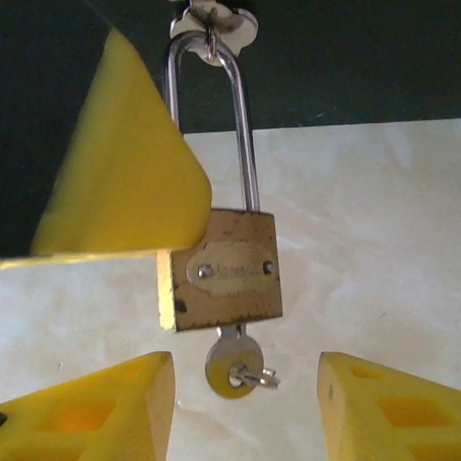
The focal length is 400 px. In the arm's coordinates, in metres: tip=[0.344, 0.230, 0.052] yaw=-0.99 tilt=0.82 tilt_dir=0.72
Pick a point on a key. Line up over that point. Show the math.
Key: pixel (232, 365)
Where the gripper would land: (249, 368)
Gap right in the picture: about -0.002 m
Gap up in the picture: about 0.001 m
Picture right, in the arm's axes = (cos(yaw), sin(yaw)) = (cos(-0.99), sin(-0.99)) = (0.549, -0.836)
Picture up, in the arm's axes = (-sin(yaw), cos(yaw)) = (0.836, 0.549)
Move = gap right * picture right + gap up * picture up = -0.002 * (0.549, -0.836) + 0.001 * (0.836, 0.549) = (0.000, 0.002) m
Goal = tip + move = (0.344, 0.230) + (0.000, 0.002) = (0.344, 0.232) m
Length of the move = sqrt(0.000^2 + 0.002^2) = 0.002 m
Lined up to begin with (within 0.02 m)? 0.002 < 0.02, so yes
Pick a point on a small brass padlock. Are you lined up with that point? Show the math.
Small brass padlock: pixel (221, 270)
Where the gripper would land: (249, 368)
Gap right in the picture: about -0.003 m
Gap up in the picture: about 0.020 m
Picture right, in the arm's axes = (cos(yaw), sin(yaw)) = (cos(-0.99), sin(-0.99)) = (0.549, -0.836)
Picture up, in the arm's axes = (-sin(yaw), cos(yaw)) = (0.836, 0.549)
Move = gap right * picture right + gap up * picture up = -0.003 * (0.549, -0.836) + 0.020 * (0.836, 0.549) = (0.015, 0.013) m
Goal = tip + move = (0.344, 0.230) + (0.015, 0.013) = (0.359, 0.243) m
Length of the move = sqrt(0.015^2 + 0.013^2) = 0.01985 m
Lined up (within 0.02 m)? 0.01985 < 0.02, so yes
